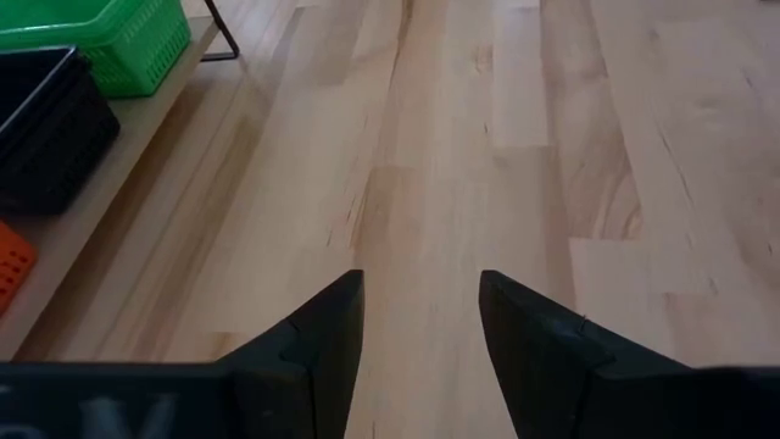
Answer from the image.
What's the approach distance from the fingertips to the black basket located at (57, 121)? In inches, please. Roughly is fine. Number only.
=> 7
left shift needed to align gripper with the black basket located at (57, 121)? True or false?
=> true
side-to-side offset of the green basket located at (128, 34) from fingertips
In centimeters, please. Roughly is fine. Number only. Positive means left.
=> +22
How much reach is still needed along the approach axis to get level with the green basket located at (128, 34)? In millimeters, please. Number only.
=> 250
